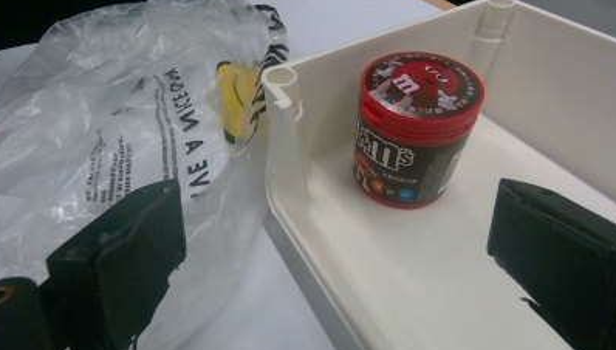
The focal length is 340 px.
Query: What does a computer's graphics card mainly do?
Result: It processes and produces the images shown on the screen.
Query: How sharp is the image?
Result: Slightly soft and grainy
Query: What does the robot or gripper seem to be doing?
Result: Possibly picking up or placing a container
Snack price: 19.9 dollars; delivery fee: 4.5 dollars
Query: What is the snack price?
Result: The snack price is 19.9 dollars.
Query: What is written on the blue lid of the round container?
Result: The lid is red, with an m on it
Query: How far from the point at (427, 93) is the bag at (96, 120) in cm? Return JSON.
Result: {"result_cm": 23.2}
